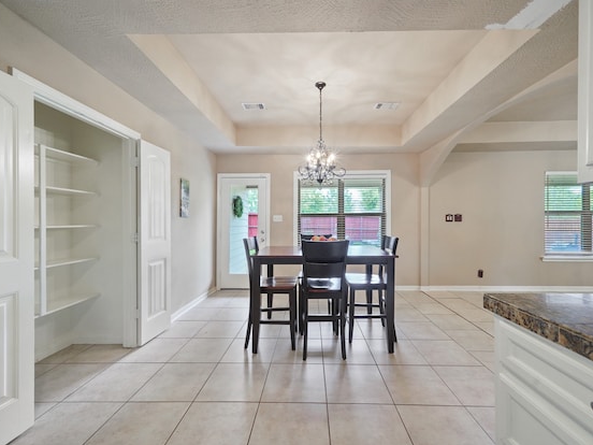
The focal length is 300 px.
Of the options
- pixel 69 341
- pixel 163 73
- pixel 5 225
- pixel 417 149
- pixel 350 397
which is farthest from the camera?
pixel 417 149

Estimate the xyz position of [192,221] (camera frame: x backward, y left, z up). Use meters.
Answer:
(-4.20, 1.43, 0.01)

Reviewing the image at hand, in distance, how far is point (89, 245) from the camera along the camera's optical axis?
296 centimetres

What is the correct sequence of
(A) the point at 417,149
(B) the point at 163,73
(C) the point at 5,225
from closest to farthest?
(C) the point at 5,225
(B) the point at 163,73
(A) the point at 417,149

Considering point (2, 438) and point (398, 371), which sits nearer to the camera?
point (2, 438)

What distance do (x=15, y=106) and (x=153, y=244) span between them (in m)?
1.60

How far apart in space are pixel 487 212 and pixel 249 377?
4.52 meters

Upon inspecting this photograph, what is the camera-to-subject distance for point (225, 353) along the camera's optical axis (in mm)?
2707

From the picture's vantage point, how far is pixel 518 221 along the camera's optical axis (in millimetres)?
4697

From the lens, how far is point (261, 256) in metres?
2.74

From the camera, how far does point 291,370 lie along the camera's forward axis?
235 cm

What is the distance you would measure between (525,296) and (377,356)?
1688 millimetres

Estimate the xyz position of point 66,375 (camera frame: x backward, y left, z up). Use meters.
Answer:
(-2.37, 1.76, -1.17)

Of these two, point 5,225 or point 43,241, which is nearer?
point 5,225

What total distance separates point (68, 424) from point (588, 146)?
113 inches

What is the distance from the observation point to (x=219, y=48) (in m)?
2.52

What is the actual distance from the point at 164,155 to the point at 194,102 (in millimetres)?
652

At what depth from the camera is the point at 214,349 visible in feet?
9.13

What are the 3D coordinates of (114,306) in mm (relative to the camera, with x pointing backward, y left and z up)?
(-2966, 1754, -816)

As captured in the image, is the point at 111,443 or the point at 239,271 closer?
the point at 111,443

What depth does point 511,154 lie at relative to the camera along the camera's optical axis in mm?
4688

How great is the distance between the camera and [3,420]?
5.25ft

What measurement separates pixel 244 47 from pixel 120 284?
2454 mm
